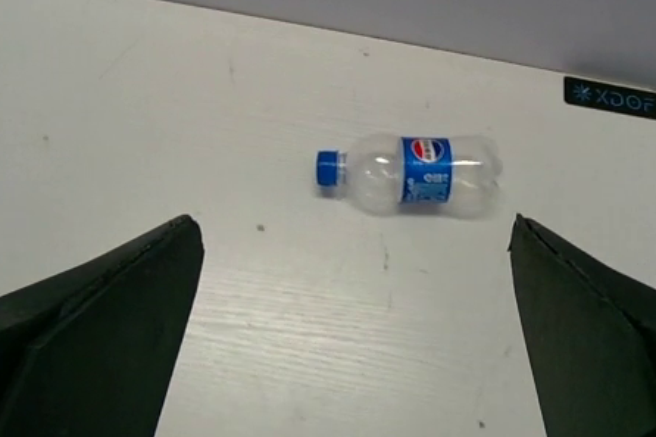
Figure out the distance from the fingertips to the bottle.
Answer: 0.333m
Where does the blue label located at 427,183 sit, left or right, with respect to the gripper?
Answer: right
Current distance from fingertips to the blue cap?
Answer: 0.340m
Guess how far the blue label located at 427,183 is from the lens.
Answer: 0.478m
